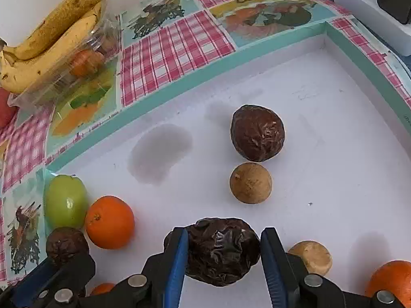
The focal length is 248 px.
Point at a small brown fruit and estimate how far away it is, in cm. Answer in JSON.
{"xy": [250, 183], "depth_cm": 14.4}
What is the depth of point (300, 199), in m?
0.154
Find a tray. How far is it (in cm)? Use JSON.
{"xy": [344, 136], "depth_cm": 15.9}
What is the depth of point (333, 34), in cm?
16.5
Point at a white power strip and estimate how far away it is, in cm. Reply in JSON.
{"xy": [382, 13], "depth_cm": 16.7}
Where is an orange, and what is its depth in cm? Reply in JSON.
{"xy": [394, 282], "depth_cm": 9.8}
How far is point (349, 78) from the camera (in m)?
0.172
